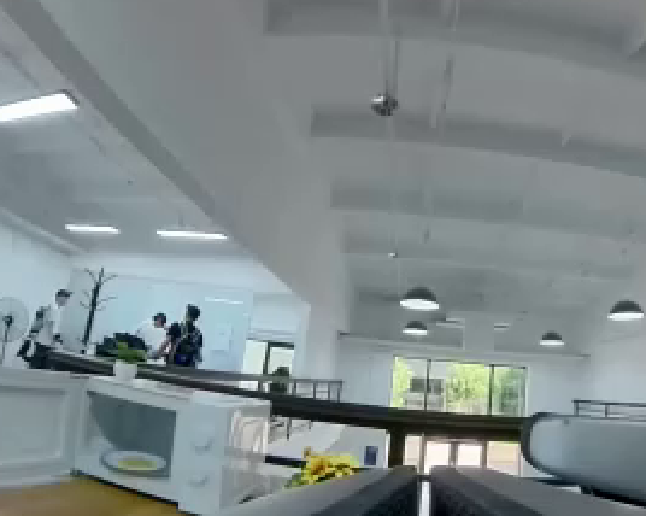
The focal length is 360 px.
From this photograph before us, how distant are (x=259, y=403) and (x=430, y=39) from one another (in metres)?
2.636

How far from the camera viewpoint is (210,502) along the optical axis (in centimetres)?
68.3

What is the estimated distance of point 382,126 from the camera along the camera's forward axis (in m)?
3.798

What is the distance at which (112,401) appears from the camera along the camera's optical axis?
0.952m

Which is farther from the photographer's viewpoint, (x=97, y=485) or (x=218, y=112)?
(x=218, y=112)

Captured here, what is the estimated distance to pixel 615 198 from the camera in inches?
141.88

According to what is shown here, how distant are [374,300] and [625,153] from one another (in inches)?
179.92

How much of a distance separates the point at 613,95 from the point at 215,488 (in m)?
3.813

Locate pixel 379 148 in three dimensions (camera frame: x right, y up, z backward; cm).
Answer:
(60.9, 125.2, -403.8)

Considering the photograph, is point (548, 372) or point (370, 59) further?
point (548, 372)

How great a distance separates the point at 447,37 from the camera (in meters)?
2.373

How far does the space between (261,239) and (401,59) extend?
2016mm

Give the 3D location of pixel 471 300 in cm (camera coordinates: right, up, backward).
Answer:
(255.4, -72.2, -591.4)

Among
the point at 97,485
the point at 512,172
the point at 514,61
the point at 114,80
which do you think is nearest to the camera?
the point at 97,485

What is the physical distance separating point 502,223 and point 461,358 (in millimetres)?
2496

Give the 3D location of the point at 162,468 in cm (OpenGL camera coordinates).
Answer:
(-42.1, -50.9, -82.4)

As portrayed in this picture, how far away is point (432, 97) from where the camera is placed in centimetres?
321.4

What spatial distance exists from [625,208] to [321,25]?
13.899 ft

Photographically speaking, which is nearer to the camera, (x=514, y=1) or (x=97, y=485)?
(x=97, y=485)

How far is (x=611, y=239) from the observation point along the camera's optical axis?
4.115 metres

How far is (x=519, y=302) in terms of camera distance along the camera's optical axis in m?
5.692

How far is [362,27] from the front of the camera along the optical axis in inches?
99.89

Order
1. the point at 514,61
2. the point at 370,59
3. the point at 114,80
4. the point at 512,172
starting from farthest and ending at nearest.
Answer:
the point at 512,172, the point at 370,59, the point at 514,61, the point at 114,80
